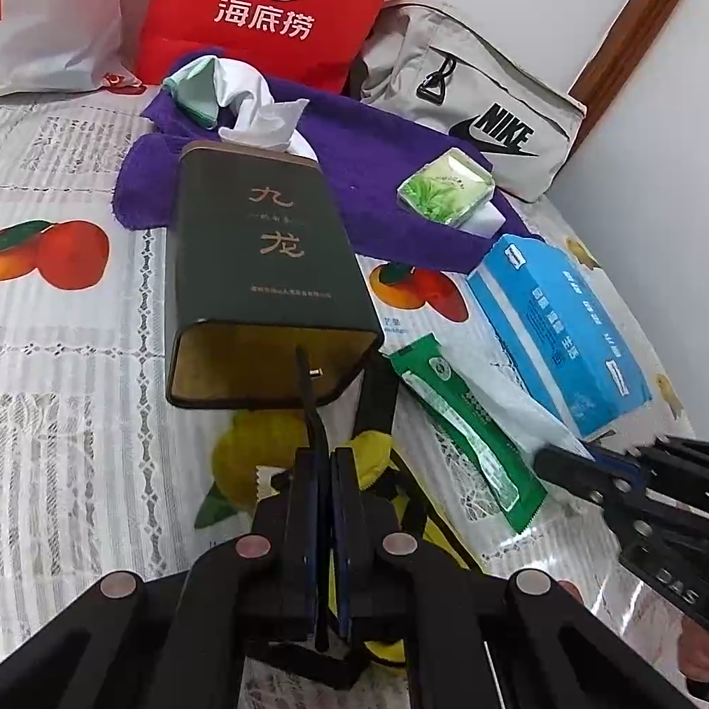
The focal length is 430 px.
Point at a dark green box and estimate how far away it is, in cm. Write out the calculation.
Position in the image: (269, 271)
Opposite edges: (167, 276), (362, 276)
Size in the image = 362 − 167 = 195 px
Real size ≈ 7.7 cm
Distance = focal length × real size ÷ size in the image = 430 × 7.7 ÷ 195 = 17.0 cm
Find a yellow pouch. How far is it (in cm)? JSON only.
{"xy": [374, 450], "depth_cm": 17.5}
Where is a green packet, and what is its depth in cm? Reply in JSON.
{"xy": [461, 425], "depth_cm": 22.6}
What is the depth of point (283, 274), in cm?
15.8
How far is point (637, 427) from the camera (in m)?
0.321
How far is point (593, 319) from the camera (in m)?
0.263
